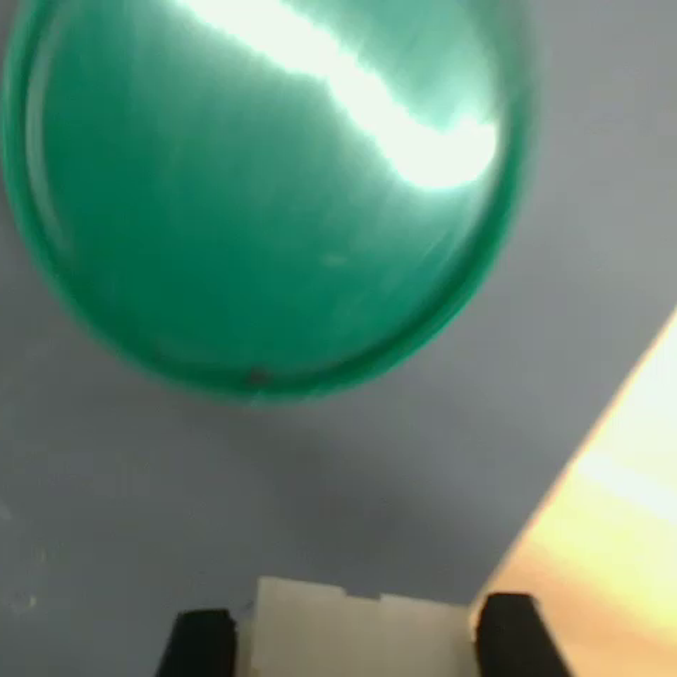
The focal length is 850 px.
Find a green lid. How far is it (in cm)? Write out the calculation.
Position in the image: (264, 189)
Edge pixels: (10, 198), (514, 198)
Apparent size = 514 - 10 = 504 px
Actual size ≈ 8.9 cm
Distance = focal length · actual size / apparent size = 850 · 8.9 / 504 = 15.0 cm
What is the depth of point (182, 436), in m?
0.172
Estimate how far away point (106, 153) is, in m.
0.150
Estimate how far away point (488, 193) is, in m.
0.156
